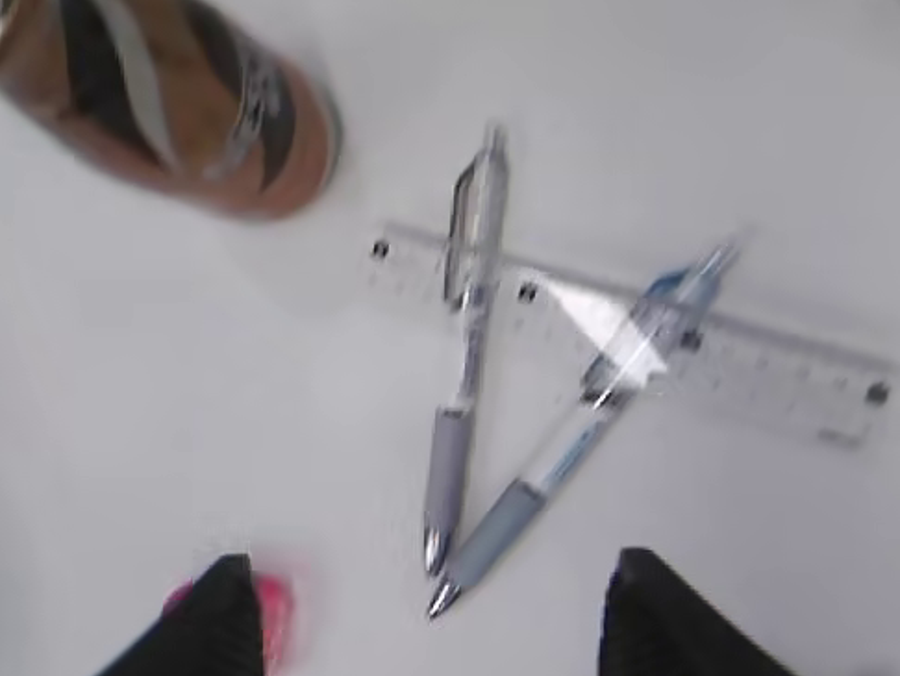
### For the sharpener at (x=276, y=617) to come early in a sideways sweep across the picture, which side should the sweep start on, right or left?
left

### Seen from behind a backlit sign showing this photo, does the pens at (x=465, y=388) appear to the left or right of the sharpener at (x=276, y=617)?
left

### Using screen coordinates where y increases downward, is the dy needed to move a cursor from the pens at (x=465, y=388) to the sharpener at (x=276, y=617) negative or positive?
positive

